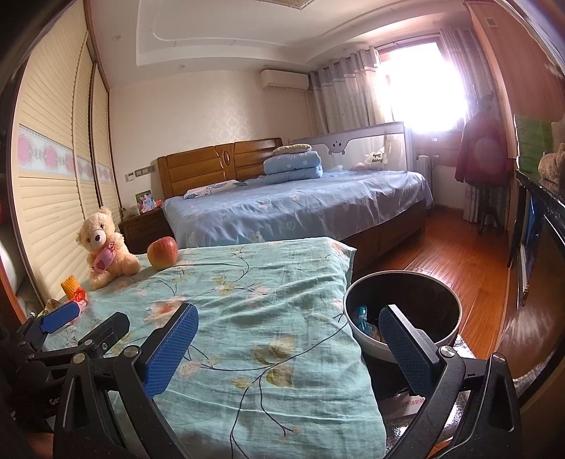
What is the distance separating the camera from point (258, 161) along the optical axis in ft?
9.243

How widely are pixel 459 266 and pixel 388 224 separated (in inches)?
22.61

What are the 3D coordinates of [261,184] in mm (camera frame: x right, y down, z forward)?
(-243, -545, 2002)

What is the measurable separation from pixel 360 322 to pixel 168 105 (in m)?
3.007

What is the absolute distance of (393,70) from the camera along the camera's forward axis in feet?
6.206

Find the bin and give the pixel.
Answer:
[404,308]

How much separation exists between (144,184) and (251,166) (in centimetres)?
142.3

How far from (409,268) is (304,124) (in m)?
2.920

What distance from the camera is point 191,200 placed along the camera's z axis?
71.77 inches

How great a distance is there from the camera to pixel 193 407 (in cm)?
15.7

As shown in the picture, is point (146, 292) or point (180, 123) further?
point (180, 123)

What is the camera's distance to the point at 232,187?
223.7 centimetres

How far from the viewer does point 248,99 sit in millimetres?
2590

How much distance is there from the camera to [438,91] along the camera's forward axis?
1.531m

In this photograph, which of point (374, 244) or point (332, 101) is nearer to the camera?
point (374, 244)

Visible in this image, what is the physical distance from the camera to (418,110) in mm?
1891

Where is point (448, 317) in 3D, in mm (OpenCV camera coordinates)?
(266, 124, 271)

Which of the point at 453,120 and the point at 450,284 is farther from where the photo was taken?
the point at 453,120
